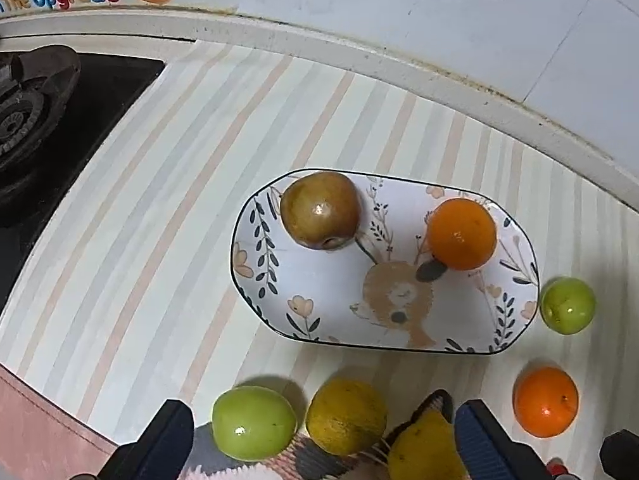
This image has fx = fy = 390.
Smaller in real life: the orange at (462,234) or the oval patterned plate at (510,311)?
The orange
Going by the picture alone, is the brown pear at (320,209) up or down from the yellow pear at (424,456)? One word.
Up
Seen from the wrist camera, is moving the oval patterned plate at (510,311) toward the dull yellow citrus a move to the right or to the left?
Left
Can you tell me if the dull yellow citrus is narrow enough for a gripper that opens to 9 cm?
Yep
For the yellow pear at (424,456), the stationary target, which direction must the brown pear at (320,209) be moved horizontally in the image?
Right
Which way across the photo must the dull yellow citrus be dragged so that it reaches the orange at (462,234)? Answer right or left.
Right
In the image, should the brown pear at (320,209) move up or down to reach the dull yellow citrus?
Down
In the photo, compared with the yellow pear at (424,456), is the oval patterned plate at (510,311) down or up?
Up
